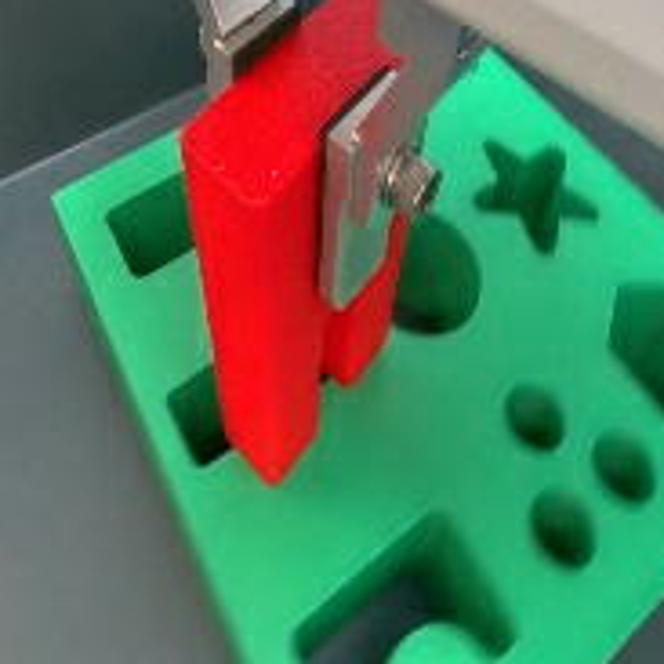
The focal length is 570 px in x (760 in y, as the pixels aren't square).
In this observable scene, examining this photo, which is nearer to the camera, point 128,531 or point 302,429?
point 302,429

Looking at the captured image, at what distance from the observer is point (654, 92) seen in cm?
6.7

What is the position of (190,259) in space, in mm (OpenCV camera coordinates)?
(-59, -23, 232)

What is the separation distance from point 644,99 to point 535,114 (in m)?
0.24

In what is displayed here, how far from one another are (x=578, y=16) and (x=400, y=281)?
21.7 centimetres

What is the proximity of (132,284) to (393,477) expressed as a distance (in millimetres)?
117

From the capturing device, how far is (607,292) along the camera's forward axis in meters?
0.25

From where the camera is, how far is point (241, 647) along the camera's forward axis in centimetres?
16.9

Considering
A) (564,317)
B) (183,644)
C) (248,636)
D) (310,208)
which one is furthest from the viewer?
(564,317)

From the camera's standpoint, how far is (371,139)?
0.12 metres

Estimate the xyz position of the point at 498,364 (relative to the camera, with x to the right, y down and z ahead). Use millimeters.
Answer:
(63, 10, 225)

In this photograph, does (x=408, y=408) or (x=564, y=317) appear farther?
(x=564, y=317)

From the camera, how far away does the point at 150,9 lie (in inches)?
12.23

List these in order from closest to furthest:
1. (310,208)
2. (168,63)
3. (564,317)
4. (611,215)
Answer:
(310,208), (564,317), (611,215), (168,63)

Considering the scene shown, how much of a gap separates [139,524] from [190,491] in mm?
57

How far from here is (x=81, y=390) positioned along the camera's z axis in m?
0.25

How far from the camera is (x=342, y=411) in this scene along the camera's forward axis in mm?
208

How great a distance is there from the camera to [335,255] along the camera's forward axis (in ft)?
0.44

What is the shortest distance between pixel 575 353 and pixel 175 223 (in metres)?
0.18

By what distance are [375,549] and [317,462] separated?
29 mm

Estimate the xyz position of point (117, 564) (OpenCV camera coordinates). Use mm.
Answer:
(-87, 71, 221)

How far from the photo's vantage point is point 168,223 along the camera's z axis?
0.876ft

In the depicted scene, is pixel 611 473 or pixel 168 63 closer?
pixel 611 473
